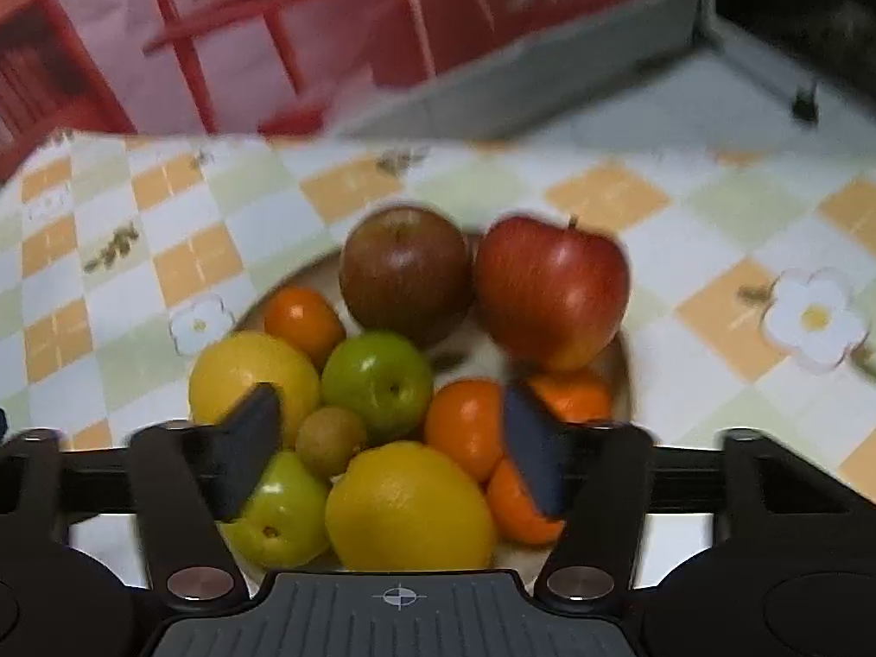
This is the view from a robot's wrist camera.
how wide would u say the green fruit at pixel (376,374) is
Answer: 4.4 cm
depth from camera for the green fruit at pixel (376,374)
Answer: 24.9 cm
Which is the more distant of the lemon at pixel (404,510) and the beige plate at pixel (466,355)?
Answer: The beige plate
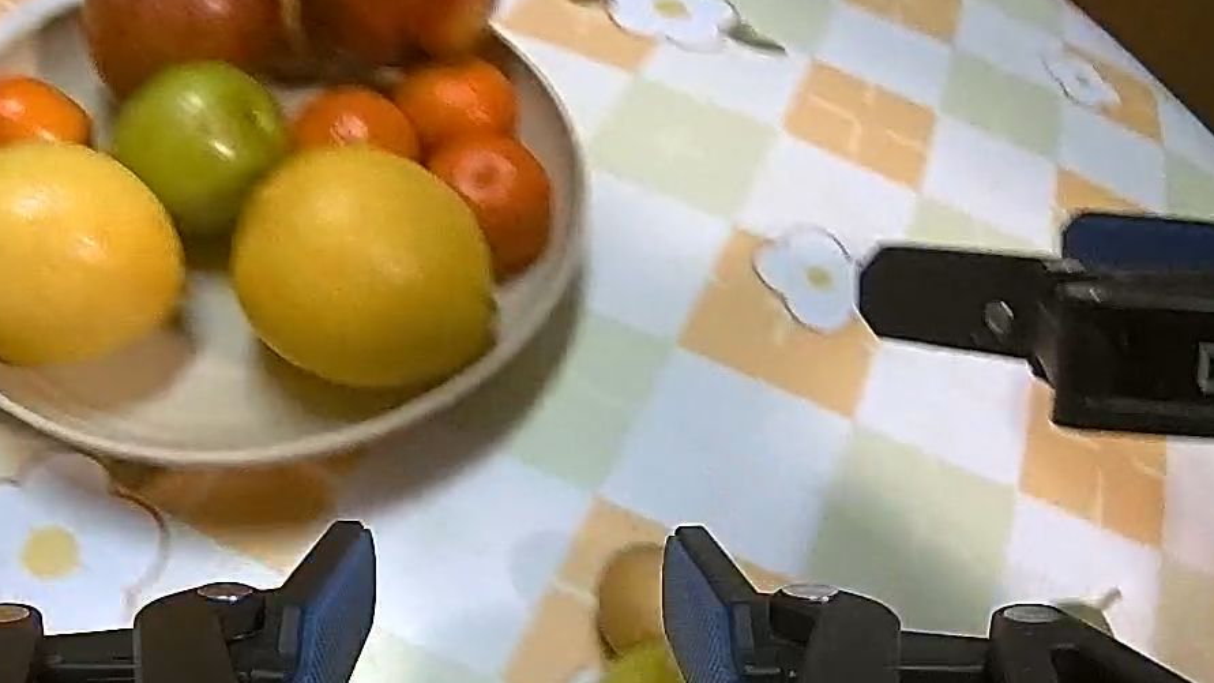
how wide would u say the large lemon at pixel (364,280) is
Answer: 6.1 cm
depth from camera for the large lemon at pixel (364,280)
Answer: 22.5 cm
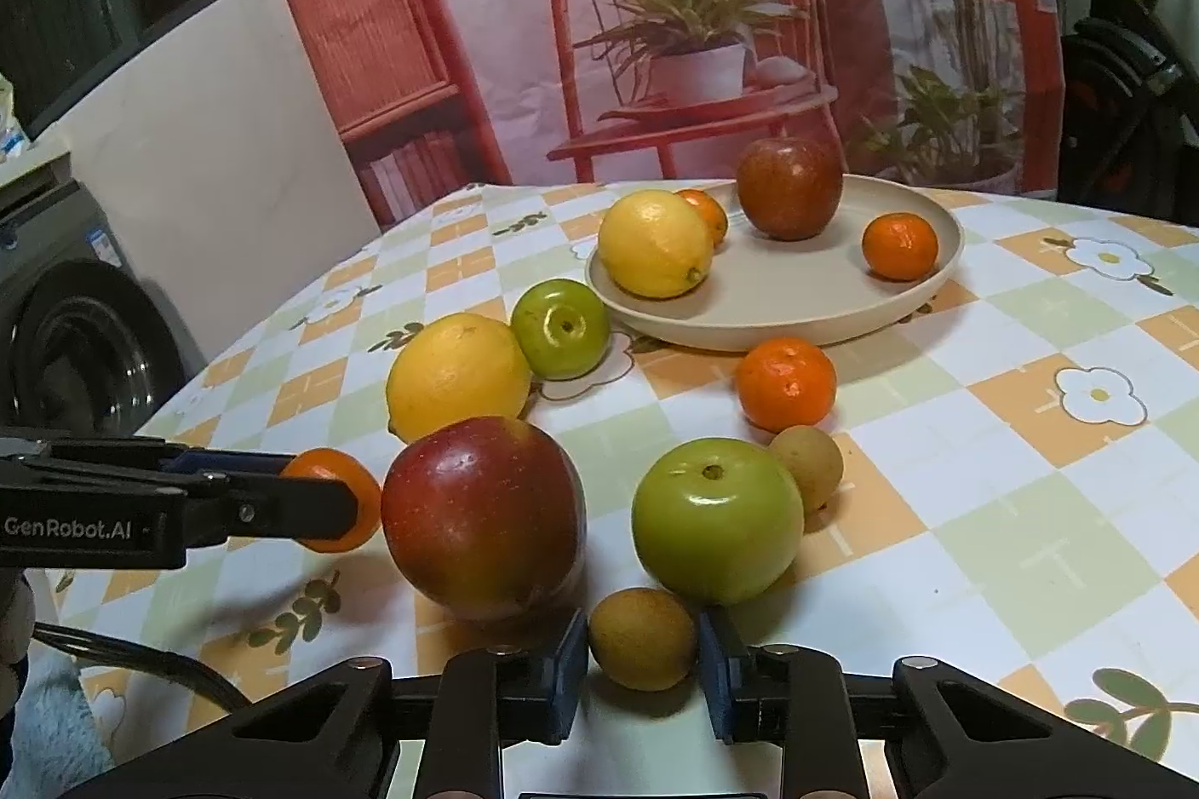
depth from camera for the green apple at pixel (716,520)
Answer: 15.7 cm
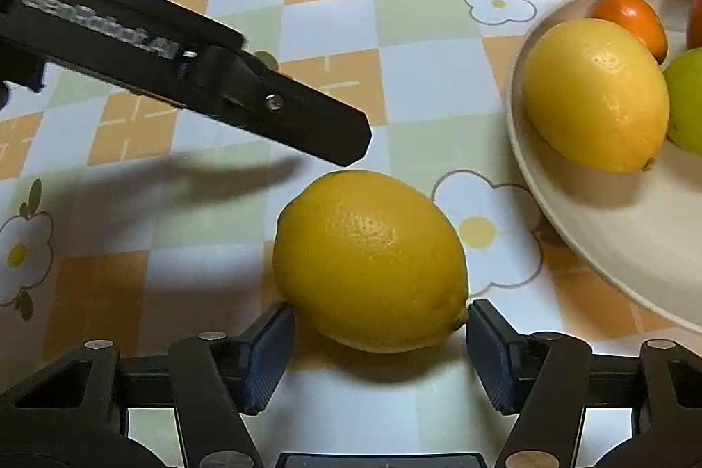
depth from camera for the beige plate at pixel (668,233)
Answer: 18.1 cm
